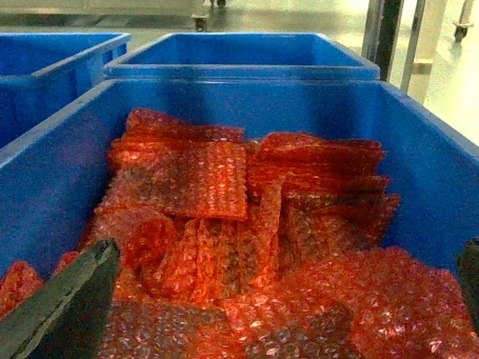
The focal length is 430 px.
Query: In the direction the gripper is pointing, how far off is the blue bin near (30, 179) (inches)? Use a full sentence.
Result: The forward offset of the blue bin near (30, 179) from the gripper's fingertips along the gripper's axis is 7.0 in.
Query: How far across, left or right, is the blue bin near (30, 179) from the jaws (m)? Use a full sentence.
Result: To line the gripper up with the blue bin near (30, 179), it needs to move 0.168 m left.
